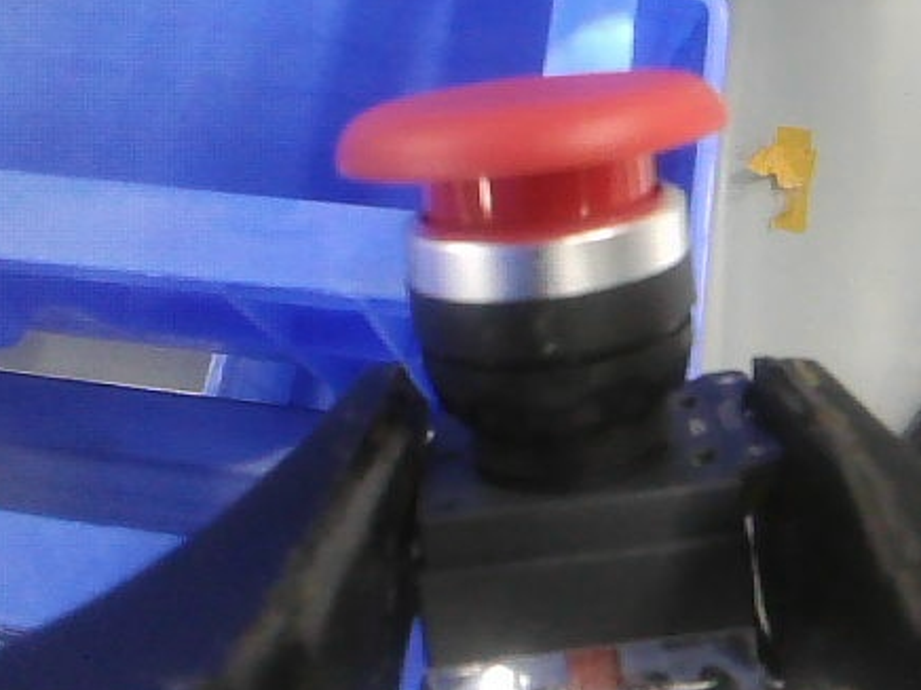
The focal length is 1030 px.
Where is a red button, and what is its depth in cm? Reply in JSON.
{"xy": [524, 155], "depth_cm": 9.2}
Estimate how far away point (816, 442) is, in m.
0.098
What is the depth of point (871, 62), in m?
1.233
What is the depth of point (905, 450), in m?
0.097
